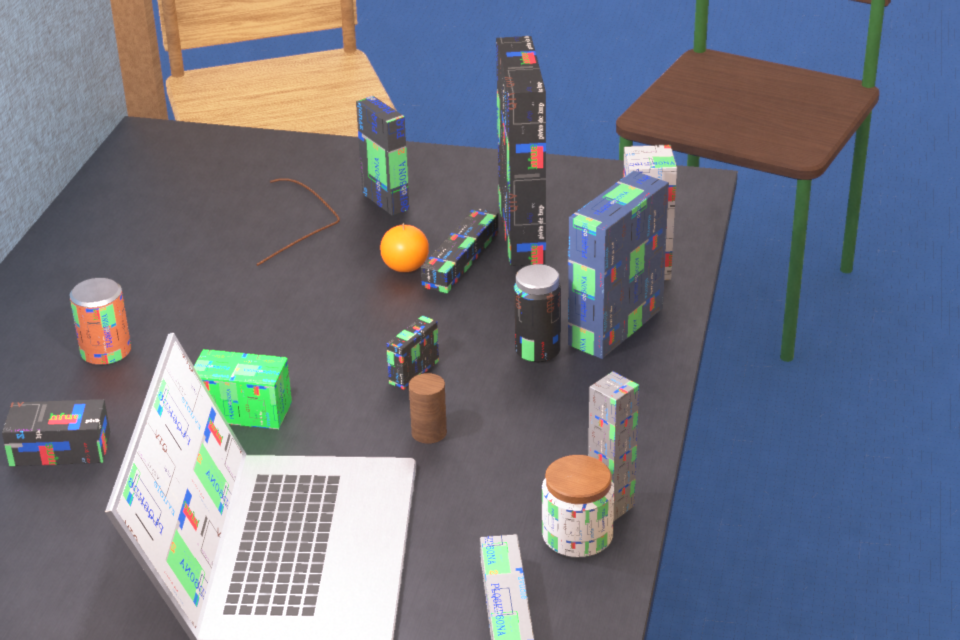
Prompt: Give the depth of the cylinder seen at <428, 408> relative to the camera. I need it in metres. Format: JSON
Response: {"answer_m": 2.29}

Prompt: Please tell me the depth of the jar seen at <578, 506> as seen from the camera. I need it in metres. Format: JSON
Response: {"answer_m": 2.08}

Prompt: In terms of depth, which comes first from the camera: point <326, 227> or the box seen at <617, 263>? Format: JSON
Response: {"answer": "box seen at <617, 263>"}

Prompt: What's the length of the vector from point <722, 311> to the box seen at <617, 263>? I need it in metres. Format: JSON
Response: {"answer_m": 1.32}

